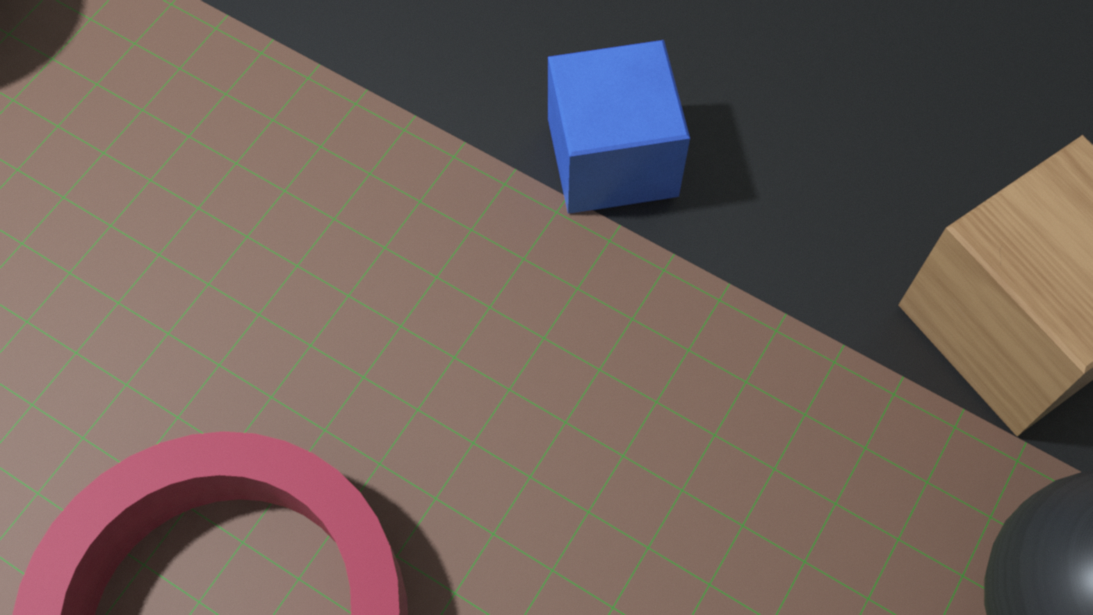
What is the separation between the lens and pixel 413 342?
1.244ft

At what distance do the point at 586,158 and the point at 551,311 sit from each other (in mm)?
50

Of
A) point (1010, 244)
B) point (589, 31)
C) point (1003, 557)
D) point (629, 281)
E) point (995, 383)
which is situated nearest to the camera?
point (1003, 557)

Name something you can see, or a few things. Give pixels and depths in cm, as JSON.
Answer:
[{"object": "block", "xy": [1017, 290], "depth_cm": 32.8}]

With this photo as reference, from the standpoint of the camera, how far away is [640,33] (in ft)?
1.41

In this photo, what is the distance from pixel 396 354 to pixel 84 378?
0.312 feet

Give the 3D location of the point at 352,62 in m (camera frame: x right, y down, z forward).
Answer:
(-0.067, -0.085, 0.425)

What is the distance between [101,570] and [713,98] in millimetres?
244

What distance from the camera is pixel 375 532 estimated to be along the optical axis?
12.98 inches

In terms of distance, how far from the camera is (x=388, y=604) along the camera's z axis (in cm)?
32.2

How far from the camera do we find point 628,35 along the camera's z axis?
0.43 metres

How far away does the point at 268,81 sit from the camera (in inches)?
16.54

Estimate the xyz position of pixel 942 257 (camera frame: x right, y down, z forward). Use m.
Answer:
(0.112, -0.014, 0.347)

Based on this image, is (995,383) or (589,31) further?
(589,31)

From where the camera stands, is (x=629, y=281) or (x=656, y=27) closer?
(x=629, y=281)

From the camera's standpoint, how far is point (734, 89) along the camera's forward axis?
1.377ft

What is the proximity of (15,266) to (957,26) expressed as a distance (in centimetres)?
32.7

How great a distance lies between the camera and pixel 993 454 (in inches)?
14.32
